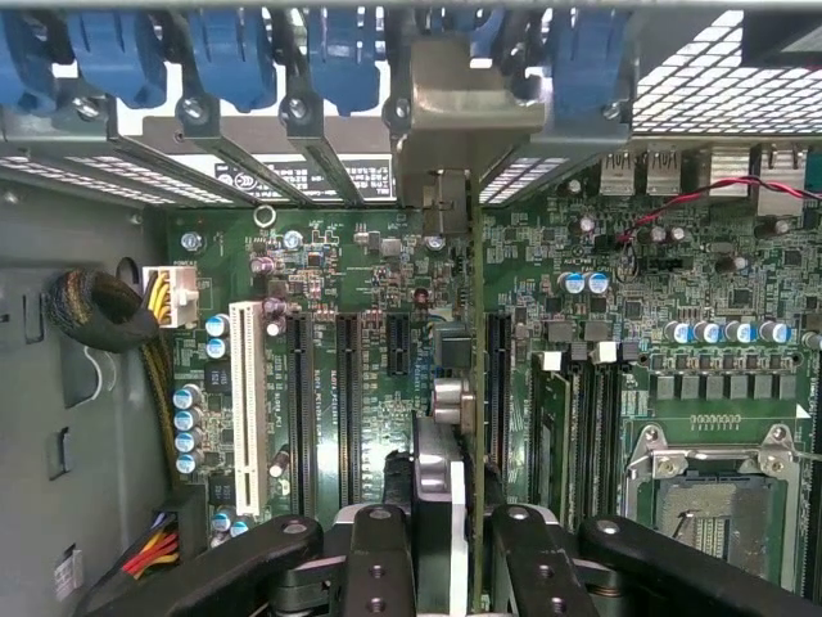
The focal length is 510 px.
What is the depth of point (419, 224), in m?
0.21
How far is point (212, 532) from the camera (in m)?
0.21
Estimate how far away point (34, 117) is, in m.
0.10
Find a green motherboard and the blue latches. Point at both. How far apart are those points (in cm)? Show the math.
Green motherboard: pixel (347, 278), depth ≈ 20.8 cm
Blue latches: pixel (238, 57), depth ≈ 8.3 cm
Difference across the image ≈ 2.8 cm
Depth difference = 20.8 − 8.3 = 12.5 cm
Total distance = √(difference across the image² + depth difference²) = √(2.8² + 12.5²) = 12.8 cm
